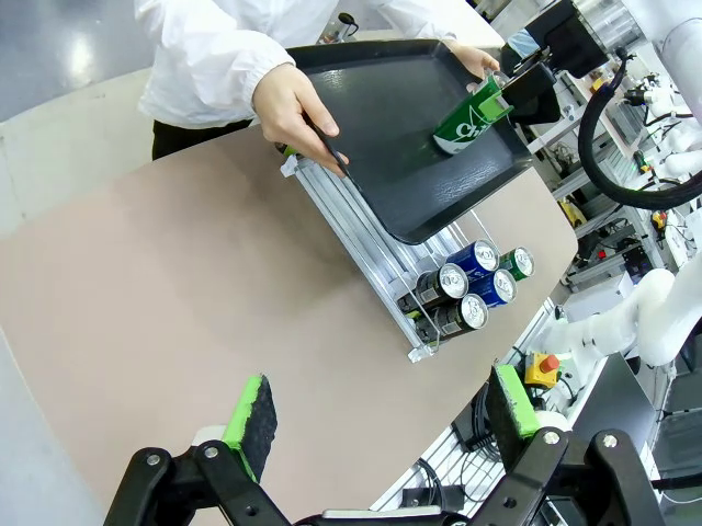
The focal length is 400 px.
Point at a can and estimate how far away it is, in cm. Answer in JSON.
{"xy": [442, 285], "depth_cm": 53.1}
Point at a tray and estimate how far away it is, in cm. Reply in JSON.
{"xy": [388, 92], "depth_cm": 54.0}
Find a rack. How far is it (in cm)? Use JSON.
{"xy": [391, 263], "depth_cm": 65.1}
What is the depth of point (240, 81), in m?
0.397
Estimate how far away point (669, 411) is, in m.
2.648
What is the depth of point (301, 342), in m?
0.544
